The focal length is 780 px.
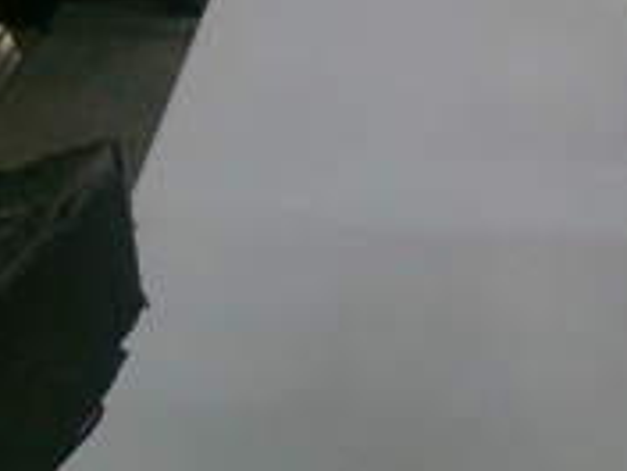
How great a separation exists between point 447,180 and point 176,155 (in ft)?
0.244

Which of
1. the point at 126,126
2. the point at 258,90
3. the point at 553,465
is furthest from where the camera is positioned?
the point at 126,126

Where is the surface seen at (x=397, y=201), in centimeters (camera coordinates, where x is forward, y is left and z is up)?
(19.9, -2.2, 0.9)

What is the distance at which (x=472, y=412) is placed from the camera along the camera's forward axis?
16.1 cm

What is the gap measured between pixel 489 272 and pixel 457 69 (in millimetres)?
77

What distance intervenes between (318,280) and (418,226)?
0.029m

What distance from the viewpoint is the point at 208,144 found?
21.8cm

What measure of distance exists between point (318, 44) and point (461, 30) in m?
0.046

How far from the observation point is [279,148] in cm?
21.5

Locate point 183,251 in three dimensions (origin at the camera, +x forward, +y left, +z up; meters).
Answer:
(0.195, 0.031, -0.003)

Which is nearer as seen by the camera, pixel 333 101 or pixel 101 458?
pixel 101 458

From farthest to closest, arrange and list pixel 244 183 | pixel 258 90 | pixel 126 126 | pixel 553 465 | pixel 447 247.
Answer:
pixel 126 126, pixel 258 90, pixel 244 183, pixel 447 247, pixel 553 465

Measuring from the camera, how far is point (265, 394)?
0.551 feet

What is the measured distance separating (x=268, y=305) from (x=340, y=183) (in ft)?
0.134

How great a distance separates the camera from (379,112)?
0.221m

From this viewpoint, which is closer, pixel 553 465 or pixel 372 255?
pixel 553 465

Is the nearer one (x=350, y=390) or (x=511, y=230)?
(x=350, y=390)

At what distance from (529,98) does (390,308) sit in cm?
8.4

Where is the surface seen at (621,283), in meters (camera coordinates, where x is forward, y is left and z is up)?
(0.176, -0.072, -0.011)

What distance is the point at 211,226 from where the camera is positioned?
0.199 meters

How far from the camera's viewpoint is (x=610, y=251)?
18.2 cm

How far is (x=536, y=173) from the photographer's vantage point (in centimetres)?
20.1

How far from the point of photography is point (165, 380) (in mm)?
173
